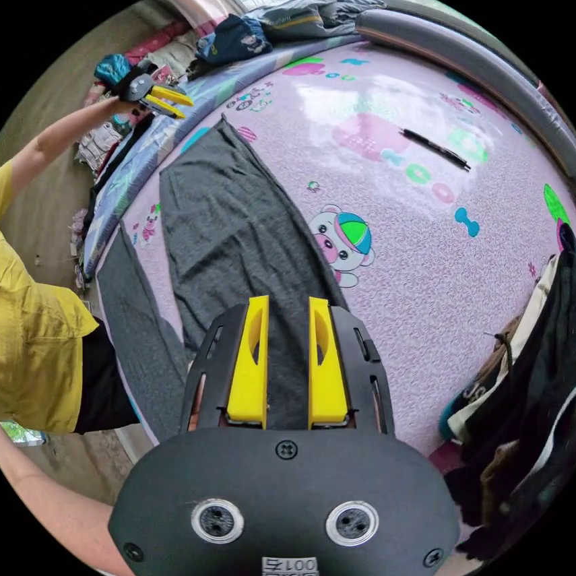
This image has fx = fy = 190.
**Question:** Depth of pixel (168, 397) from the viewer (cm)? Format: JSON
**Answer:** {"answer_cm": 33.8}

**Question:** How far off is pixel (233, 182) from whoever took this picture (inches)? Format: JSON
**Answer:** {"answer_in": 14.2}

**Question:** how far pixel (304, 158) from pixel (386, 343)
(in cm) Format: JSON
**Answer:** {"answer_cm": 35.0}

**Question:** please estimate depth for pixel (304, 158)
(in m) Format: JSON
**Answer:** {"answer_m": 0.319}

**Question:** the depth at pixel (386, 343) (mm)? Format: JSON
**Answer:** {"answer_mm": 235}

